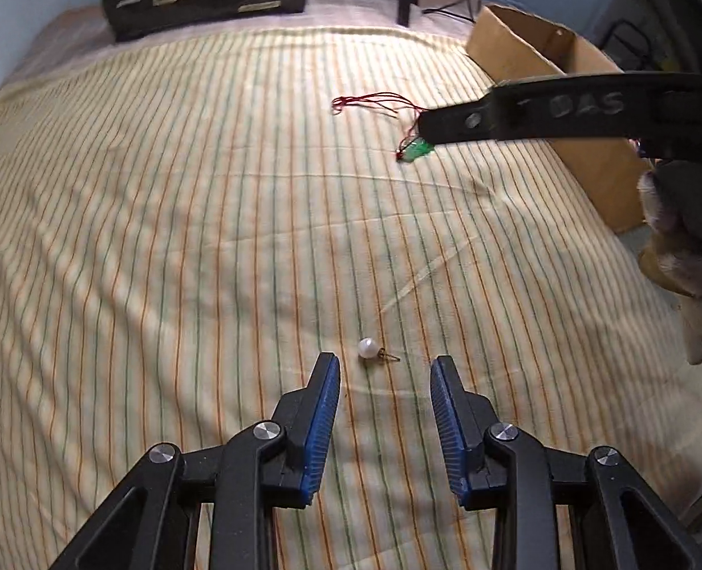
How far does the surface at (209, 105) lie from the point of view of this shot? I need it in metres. 0.212 metres
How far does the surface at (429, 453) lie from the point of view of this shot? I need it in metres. 0.137 metres
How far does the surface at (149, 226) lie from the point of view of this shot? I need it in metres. 0.164 metres
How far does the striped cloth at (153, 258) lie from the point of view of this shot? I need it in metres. 0.158 metres
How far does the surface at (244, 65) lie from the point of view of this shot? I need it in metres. 0.239 metres
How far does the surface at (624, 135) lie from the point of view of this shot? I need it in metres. 0.069 metres
